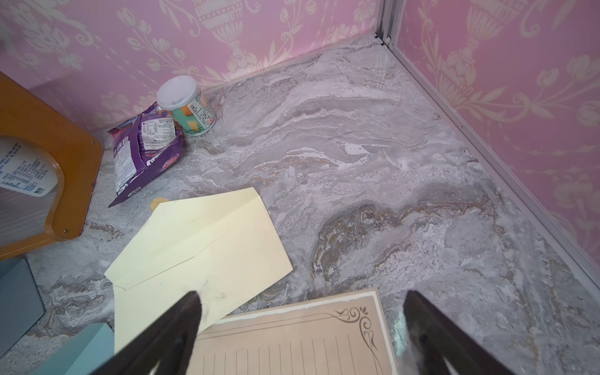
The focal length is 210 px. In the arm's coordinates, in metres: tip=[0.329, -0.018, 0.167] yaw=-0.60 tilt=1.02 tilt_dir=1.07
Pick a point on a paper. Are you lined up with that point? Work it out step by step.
Paper: pixel (328, 335)
Spot straight below the gripper: (325, 314)
Offset right in the image ≈ 0.002 m
Offset up in the image ≈ -0.017 m
Image right, in the arm's axes = (cos(yaw), sin(yaw)) = (cos(-0.60), sin(-0.60)) = (0.825, -0.565)
Image up, in the arm's axes = (-sin(yaw), cos(yaw)) = (0.565, 0.825)
Move = offset right × image right + offset up × image up = 0.002 × (0.825, -0.565) + (-0.017) × (0.565, 0.825) = (-0.008, -0.015) m
Goal = tip + move = (0.329, -0.018) + (-0.008, -0.015) = (0.321, -0.033) m
Distance to move = √((-0.008)² + (-0.015)²) = 0.017 m
Lined up (within 0.02 m)? 0.017 < 0.02, so yes
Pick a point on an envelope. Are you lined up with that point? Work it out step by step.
Envelope: pixel (207, 246)
Spot straight below the gripper: (325, 314)
Offset right in the image ≈ -0.155 m
Offset up in the image ≈ 0.074 m
Image right, in the arm's axes = (cos(yaw), sin(yaw)) = (cos(-0.60), sin(-0.60)) = (0.825, -0.565)
Image up, in the arm's axes = (-sin(yaw), cos(yaw)) = (0.565, 0.825)
Move = offset right × image right + offset up × image up = -0.155 × (0.825, -0.565) + 0.074 × (0.565, 0.825) = (-0.086, 0.149) m
Goal = tip + move = (0.329, -0.018) + (-0.086, 0.149) = (0.243, 0.131) m
Distance to move = √((-0.086)² + 0.149²) = 0.172 m
Lined up (within 0.02 m)? 0.172 ≥ 0.02, so no
